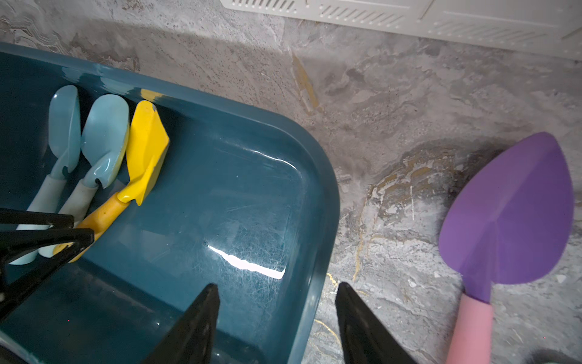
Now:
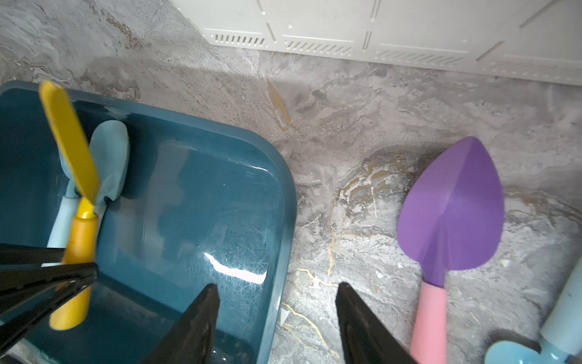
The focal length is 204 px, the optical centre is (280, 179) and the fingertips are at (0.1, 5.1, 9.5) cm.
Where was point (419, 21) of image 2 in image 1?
out of view
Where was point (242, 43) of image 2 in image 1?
[265, 7]
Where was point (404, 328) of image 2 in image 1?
[436, 341]
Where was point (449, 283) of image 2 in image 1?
[493, 297]
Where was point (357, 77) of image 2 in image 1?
[402, 55]
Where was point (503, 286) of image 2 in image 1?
[554, 303]
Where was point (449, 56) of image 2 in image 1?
[528, 32]
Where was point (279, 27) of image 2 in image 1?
out of view
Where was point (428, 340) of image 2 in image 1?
[467, 357]
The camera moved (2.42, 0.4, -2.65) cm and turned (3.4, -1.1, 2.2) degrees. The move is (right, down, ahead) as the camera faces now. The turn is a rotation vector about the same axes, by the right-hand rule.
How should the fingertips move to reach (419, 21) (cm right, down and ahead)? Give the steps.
Match in image 1: out of view, so can't triangulate
Depth ≈ 13.6 cm
Right of the camera ≈ 9.3 cm
Down from the camera ≈ -9.9 cm
From the fingertips = (right, down, depth) - fingertips = (9.3, -9.9, 13.6) - (0.1, 5.1, 9.5) = (9.2, -15.0, 4.1) cm
Between the fingers? no
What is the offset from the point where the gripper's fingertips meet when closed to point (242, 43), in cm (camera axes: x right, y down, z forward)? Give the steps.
Match in image 1: (265, 7)
Lens distortion: small
Corrected for the turn = (265, 7) rotated by (-3.4, 1.1, -2.2) degrees = (263, 28)
Parallax in x = 263 - 242 = 21 px
Pixels from centre = 263 - 280 = -17 px
Depth = (focal length * move right - pixels from centre * move ahead) / parallax = (204 * 2.42 - (-17) * (-2.65)) / 21 = (493.68 - 45.05) / 21 = 448.63 / 21 = 21.4 cm
Right of the camera ≈ -4.0 cm
Down from the camera ≈ -13.4 cm
From the fingertips = (right, down, depth) - fingertips = (-4.0, -13.4, 21.4) - (0.1, 5.1, 9.5) = (-4.1, -18.5, 11.9) cm
Between the fingers? no
